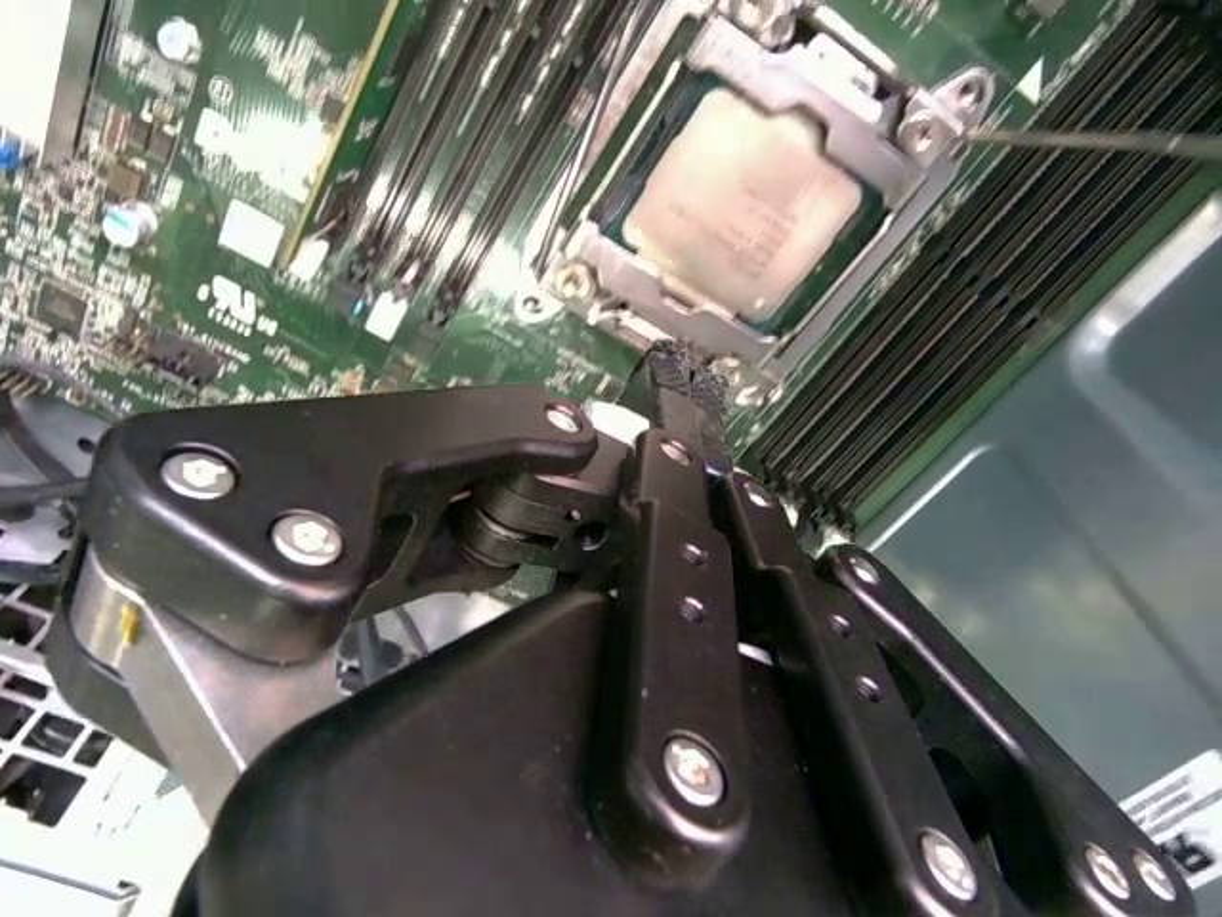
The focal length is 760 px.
[INFO] the flat square cpu at [764, 182] grip opening: 4.3 centimetres
[INFO] range to the thin silver metal cpu cover at [841, 86]: 15.7 centimetres
